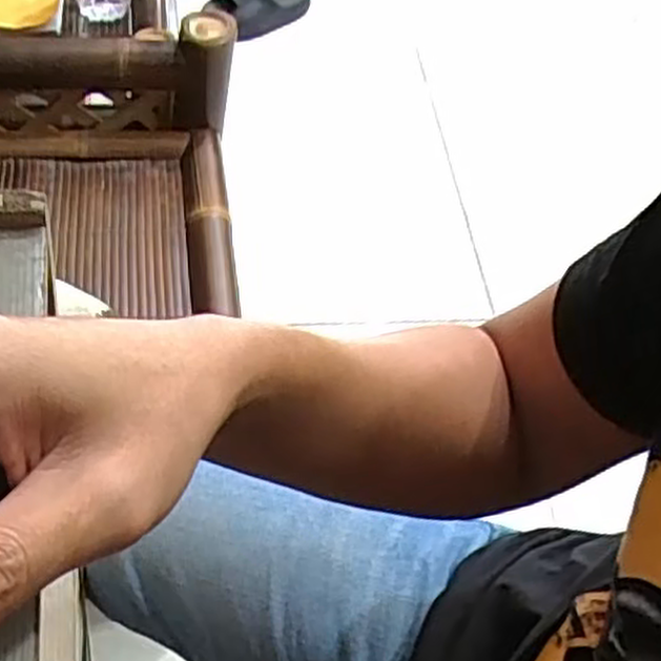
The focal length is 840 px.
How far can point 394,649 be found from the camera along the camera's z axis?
21.35 inches

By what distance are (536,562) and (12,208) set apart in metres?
0.403

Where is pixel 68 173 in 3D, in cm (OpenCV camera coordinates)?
(-35.9, -21.3, 113.4)

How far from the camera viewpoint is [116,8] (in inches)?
50.78

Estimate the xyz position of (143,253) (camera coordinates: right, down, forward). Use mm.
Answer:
(-243, -98, 1075)

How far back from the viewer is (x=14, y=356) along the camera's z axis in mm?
185

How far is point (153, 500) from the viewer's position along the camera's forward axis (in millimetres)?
201

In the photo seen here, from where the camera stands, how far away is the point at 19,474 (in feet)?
0.625

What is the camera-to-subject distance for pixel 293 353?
29.4cm

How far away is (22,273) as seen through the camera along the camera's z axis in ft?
0.961

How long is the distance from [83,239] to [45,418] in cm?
92.5

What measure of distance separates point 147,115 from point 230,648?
0.844 metres

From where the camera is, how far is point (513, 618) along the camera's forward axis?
19.72 inches

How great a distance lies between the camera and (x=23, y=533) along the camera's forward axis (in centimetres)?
17.3

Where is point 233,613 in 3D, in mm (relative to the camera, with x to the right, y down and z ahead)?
(-68, 202, 578)
